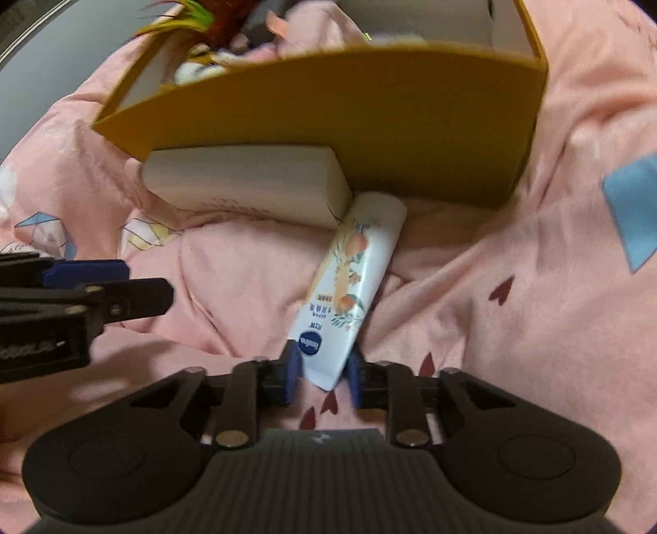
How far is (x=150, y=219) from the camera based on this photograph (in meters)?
0.261

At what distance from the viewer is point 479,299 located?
0.117 meters

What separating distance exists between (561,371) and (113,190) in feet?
1.122

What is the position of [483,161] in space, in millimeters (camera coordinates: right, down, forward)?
(79, -56, 129)

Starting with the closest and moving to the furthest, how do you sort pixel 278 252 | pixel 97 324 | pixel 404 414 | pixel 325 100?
pixel 404 414 < pixel 97 324 < pixel 325 100 < pixel 278 252

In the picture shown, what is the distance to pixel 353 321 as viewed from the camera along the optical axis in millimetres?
152

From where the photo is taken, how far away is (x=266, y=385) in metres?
0.093

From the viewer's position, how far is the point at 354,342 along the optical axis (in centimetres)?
15.0

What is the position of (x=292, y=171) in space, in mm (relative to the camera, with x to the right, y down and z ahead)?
(-17, -58, 164)

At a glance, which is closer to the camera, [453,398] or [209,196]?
[453,398]

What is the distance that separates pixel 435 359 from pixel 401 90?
12.1 centimetres

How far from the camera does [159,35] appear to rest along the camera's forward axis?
19.6 centimetres

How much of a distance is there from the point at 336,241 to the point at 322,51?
0.366ft

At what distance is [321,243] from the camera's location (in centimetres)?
19.9

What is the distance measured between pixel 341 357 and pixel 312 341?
0.021 metres

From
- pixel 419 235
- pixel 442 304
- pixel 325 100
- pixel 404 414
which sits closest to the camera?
pixel 404 414

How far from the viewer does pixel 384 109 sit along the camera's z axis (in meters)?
0.118

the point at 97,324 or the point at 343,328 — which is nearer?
the point at 97,324

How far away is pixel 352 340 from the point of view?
149 millimetres

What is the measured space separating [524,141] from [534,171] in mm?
23

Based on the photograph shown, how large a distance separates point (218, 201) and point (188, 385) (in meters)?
0.159

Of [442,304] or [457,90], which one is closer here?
[457,90]

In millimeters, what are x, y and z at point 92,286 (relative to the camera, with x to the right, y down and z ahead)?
(-94, 4, 100)
